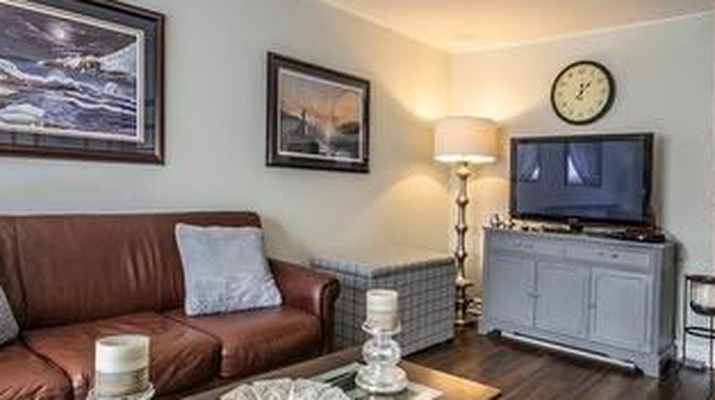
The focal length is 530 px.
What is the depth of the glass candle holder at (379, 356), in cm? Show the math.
Edge pixels: (379, 328), (379, 395)
Physical size ≈ 21.3 cm
Apparent size = 395 - 328 = 67 px
Depth = focal length · physical size / apparent size = 530 · 21.3 / 67 = 168.5 cm
